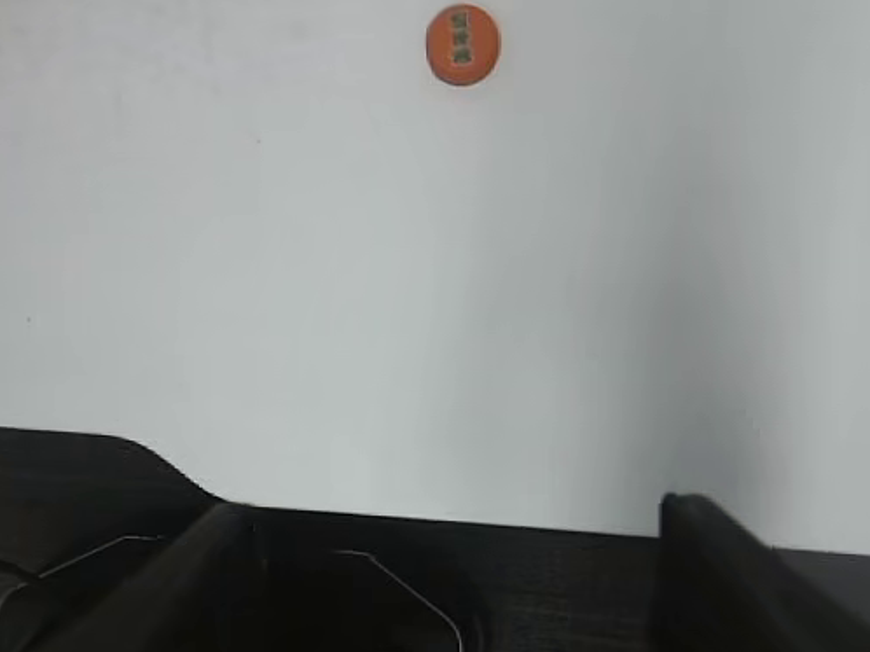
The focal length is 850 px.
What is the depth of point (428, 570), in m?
1.11
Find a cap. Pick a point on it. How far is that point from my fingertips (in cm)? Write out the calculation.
Where the fingertips would meet: at (460, 567), depth ≈ 12.1 cm
Cap: at (460, 41), depth ≈ 33.6 cm
Ahead = object depth - fingertip depth = 33.6 - 12.1 = 21.5 cm
Right of the fingertips ≈ -0.2 cm
Down from the fingertips ≈ -16.1 cm
Total distance = √(ahead² + right² + down²) = √(21.5² + (-0.2)² + (-16.1)²) = 26.9 cm
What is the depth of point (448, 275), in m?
0.34
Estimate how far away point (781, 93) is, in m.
0.34
